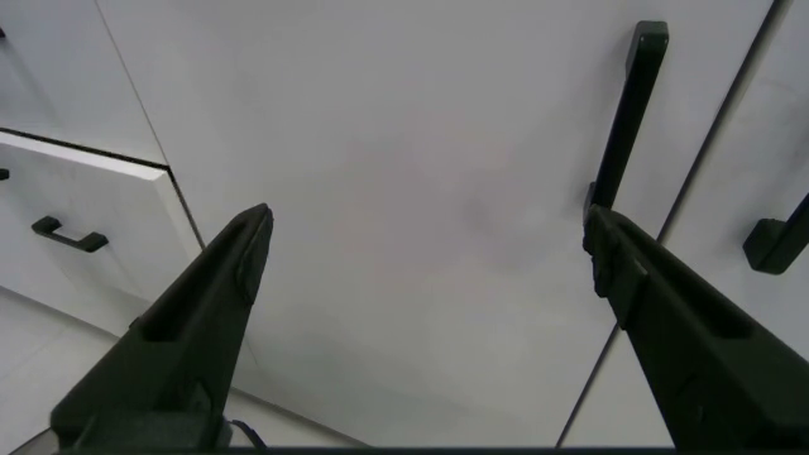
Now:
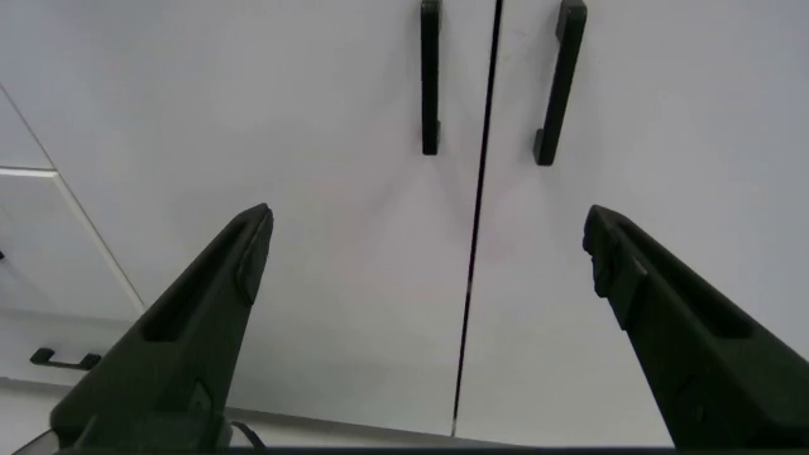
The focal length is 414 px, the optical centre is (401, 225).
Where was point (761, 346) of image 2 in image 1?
on the gripper
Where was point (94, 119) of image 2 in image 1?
[211, 123]
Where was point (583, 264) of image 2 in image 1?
hidden
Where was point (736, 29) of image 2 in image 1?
out of view
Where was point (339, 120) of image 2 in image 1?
[484, 164]
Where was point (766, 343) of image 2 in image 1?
on the gripper
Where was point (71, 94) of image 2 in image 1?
[193, 95]
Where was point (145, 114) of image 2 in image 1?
[264, 126]
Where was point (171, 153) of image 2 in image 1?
[282, 169]
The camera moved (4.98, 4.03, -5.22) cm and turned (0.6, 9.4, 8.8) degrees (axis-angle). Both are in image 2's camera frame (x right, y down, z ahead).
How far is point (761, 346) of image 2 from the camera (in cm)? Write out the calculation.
Match in image 1: it moves with the camera, so can't triangulate
Estimated depth: about 7.1 cm
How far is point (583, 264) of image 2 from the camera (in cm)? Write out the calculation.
Match in image 1: hidden, so can't triangulate
Estimated depth: about 35.9 cm
